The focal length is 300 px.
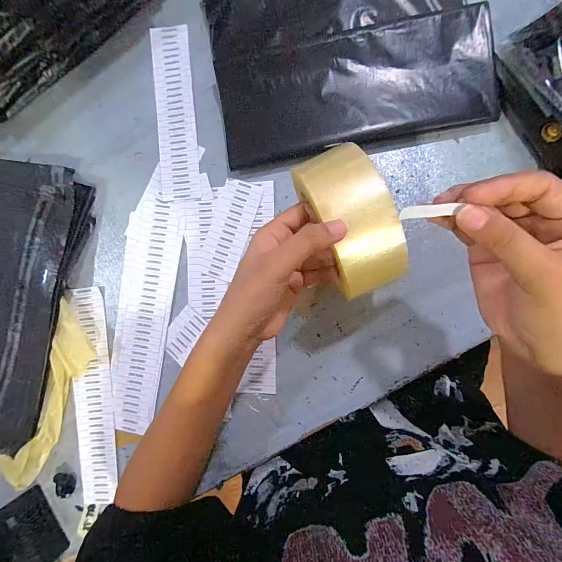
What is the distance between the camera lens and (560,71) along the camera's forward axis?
27.8 centimetres

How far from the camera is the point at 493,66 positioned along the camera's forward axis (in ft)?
0.991

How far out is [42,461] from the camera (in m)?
0.321

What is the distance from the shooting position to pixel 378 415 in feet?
1.126

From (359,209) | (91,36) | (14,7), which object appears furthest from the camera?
(91,36)

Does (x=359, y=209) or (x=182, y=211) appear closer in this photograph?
(x=359, y=209)

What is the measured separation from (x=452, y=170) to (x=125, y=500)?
44.7 cm

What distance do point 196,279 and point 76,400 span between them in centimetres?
19.2

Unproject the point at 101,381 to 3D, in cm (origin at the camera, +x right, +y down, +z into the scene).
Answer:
(-20.0, 11.2, 33.9)

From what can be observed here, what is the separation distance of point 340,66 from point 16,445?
1.759ft

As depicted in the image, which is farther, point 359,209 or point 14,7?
point 14,7

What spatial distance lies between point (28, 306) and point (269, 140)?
316 millimetres

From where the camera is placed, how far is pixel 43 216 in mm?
325

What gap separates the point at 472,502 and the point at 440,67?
386mm

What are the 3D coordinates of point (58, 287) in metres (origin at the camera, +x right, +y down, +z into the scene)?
(-0.239, 0.007, 0.326)

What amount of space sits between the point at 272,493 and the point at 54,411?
0.250m

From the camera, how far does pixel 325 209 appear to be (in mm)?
209

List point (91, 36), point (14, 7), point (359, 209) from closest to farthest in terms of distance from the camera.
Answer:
point (359, 209)
point (14, 7)
point (91, 36)

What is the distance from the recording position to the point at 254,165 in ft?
1.097

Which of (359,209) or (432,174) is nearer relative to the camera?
(359,209)

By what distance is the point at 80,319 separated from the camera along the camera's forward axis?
13.17 inches

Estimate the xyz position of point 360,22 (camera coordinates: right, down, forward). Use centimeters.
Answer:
(8.3, -26.9, 31.6)

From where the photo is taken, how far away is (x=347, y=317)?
0.320 meters
